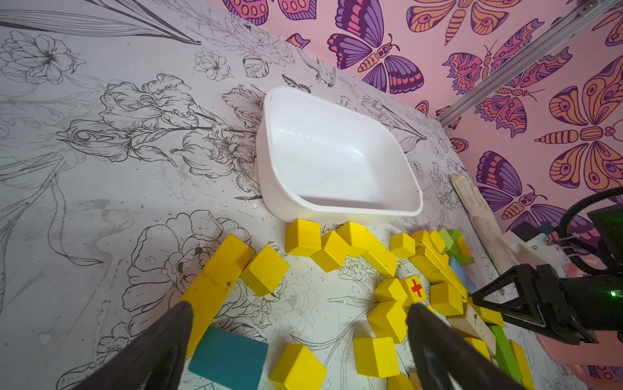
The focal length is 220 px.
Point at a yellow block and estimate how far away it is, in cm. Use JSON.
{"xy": [213, 283], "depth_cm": 18.4}
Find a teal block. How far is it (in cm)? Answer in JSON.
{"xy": [228, 360], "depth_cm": 15.9}
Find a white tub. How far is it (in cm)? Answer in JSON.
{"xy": [334, 169], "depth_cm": 35.1}
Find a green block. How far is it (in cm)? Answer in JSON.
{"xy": [505, 358], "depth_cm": 30.5}
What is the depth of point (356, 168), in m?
0.383
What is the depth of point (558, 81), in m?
0.562
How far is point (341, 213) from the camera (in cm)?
22.8
